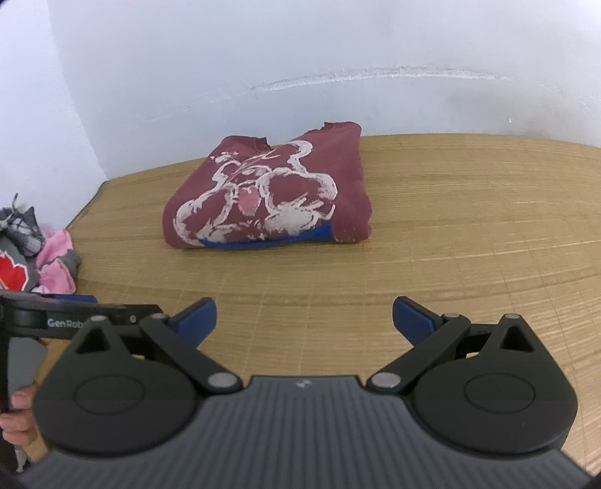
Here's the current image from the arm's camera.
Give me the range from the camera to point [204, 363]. Close to 67 millimetres.
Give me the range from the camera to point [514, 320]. Close to 78 millimetres.
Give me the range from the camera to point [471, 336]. Close to 82 millimetres.
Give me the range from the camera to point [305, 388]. Close to 58 millimetres.
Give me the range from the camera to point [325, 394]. Close to 56 millimetres.
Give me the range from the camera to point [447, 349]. Close to 73 millimetres.
